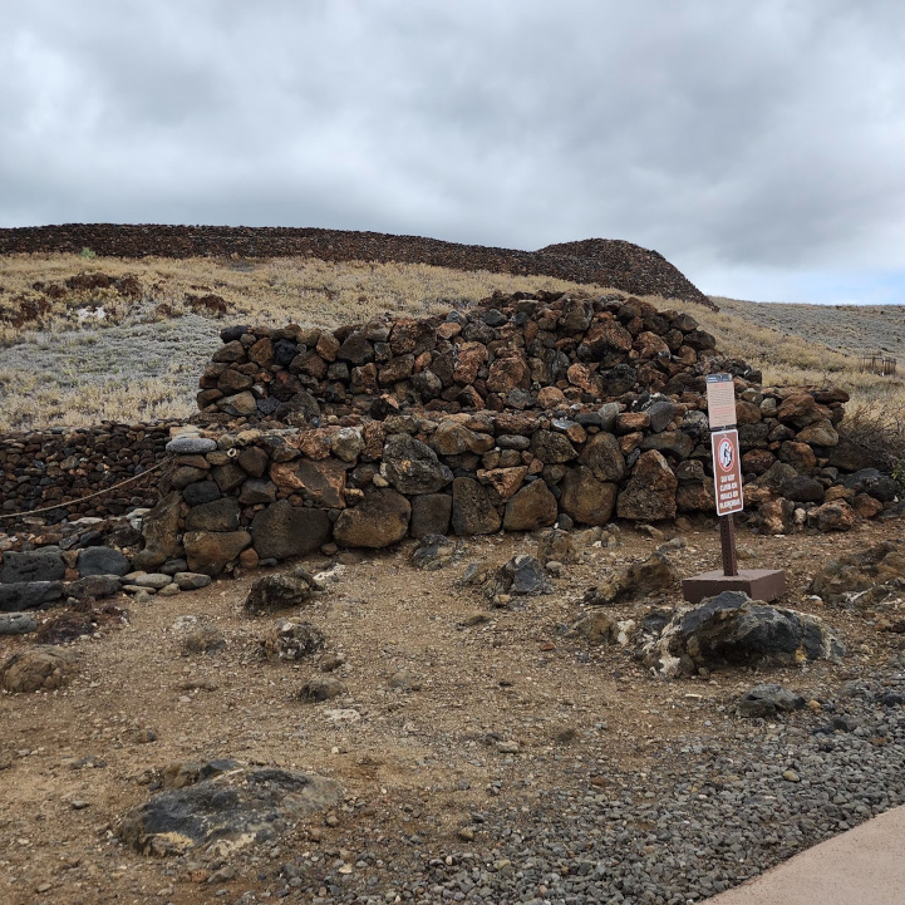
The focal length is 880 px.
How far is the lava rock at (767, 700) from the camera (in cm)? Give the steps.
Edges: (739, 701), (805, 701)
Real size ≈ 32.9 cm
Apparent size = 805 − 739 = 66 px
Depth = focal length × real size / apparent size = 880 × 32.9 / 66 = 438.7 cm
